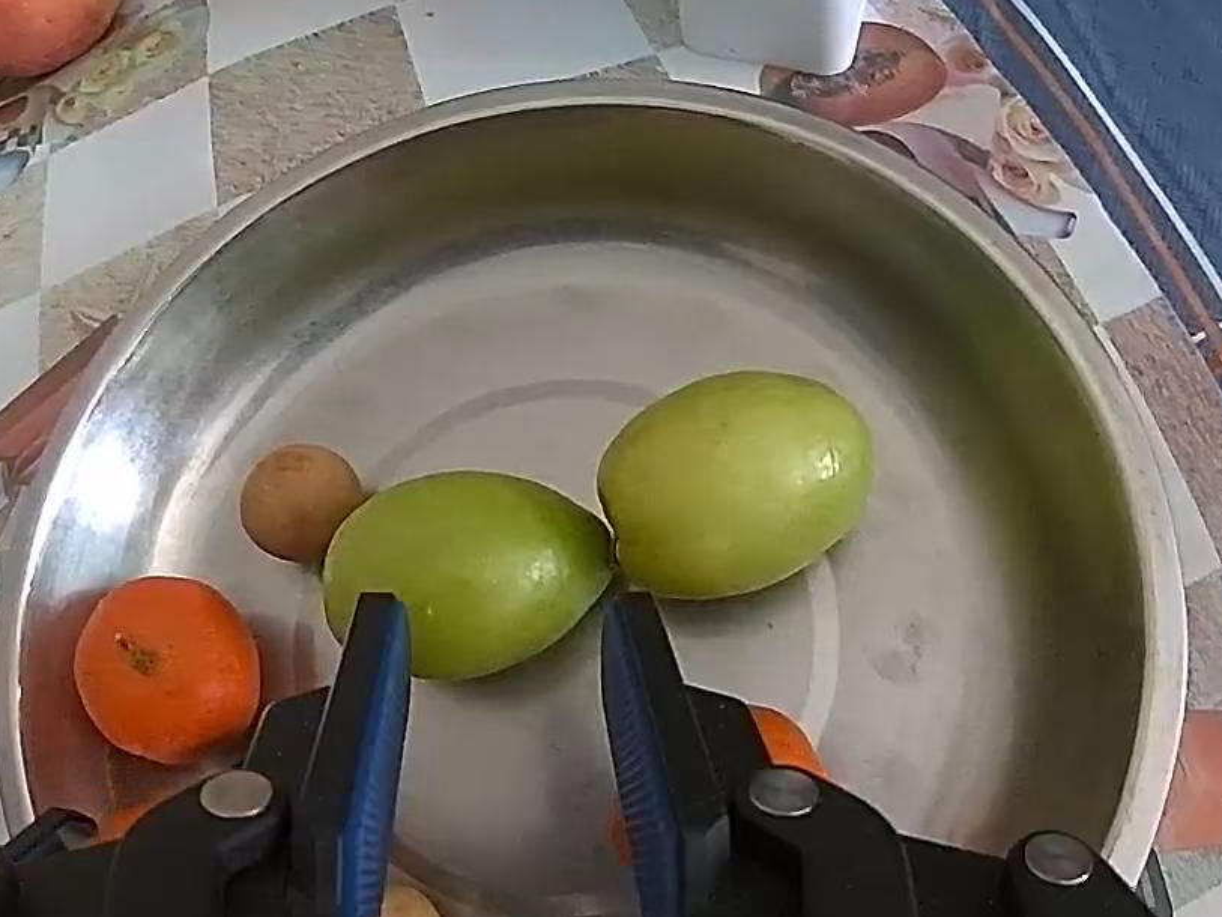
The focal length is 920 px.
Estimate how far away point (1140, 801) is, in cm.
10.9
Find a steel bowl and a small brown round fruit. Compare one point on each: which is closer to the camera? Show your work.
Steel bowl: pixel (478, 283), depth ≈ 21.9 cm
Small brown round fruit: pixel (302, 493), depth ≈ 18.7 cm
Comparison: 18.7 < 21.9
Answer: small brown round fruit
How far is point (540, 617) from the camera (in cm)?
16.0
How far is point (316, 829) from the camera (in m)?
0.07
